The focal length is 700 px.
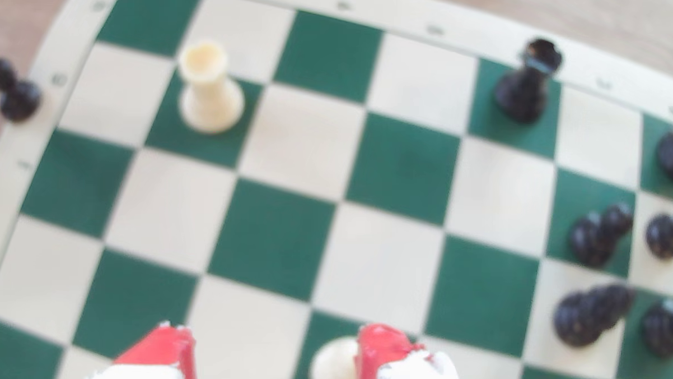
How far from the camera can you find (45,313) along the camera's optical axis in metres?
0.218

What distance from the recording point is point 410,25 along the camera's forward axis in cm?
27.0

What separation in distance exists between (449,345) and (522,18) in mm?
142

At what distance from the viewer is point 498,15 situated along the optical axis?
0.906 ft

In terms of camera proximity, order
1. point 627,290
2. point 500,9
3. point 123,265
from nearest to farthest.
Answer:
point 627,290, point 123,265, point 500,9

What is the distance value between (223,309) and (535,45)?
14.2 centimetres

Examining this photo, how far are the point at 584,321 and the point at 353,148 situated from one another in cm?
10.3

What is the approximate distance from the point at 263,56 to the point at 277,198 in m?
0.058

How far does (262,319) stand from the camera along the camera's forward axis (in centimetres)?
22.3

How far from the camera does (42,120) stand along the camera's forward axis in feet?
0.807

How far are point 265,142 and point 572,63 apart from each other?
5.17 inches

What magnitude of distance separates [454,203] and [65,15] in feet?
0.575

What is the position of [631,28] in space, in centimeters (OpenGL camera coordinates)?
(13.6, 7.4, -27.9)

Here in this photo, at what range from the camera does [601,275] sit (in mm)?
235

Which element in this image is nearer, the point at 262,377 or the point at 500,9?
the point at 262,377

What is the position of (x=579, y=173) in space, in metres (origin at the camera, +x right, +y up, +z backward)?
(0.093, 0.007, -0.250)

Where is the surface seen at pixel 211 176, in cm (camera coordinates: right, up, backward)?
(-4.4, 0.5, -24.1)

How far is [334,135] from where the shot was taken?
0.819 feet

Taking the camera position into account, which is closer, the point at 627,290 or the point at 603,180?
the point at 627,290

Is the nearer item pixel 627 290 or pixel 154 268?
pixel 627 290

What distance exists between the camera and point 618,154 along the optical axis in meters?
0.254

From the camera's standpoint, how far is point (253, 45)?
263mm

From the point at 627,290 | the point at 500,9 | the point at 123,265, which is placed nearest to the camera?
the point at 627,290
